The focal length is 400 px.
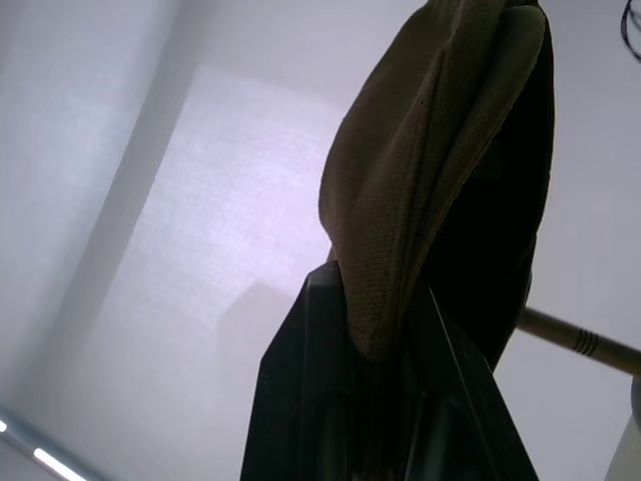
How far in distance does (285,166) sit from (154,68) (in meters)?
0.351

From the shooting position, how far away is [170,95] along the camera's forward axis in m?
0.790

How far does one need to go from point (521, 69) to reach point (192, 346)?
2.553 ft

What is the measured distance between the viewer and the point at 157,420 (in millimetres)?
779

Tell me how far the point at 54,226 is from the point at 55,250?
1.97 inches

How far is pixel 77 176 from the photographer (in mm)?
835

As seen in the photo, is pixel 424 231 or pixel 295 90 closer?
pixel 424 231

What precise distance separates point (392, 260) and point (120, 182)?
86.8 centimetres

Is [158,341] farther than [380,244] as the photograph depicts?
Yes

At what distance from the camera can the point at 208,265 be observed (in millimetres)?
760

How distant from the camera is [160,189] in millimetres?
790

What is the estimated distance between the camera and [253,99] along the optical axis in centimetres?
74.9

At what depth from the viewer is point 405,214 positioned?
67 mm

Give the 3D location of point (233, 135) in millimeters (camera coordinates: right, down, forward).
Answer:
(-167, -205, 756)

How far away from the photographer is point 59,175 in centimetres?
84.3

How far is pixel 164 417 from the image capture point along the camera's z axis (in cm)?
77.5

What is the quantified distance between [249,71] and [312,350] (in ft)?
2.573

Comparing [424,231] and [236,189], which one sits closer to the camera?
[424,231]

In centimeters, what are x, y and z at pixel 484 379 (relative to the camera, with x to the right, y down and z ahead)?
(2.6, 2.2, 6.3)

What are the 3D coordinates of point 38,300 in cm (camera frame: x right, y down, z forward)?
(-61.8, 12.6, 85.4)
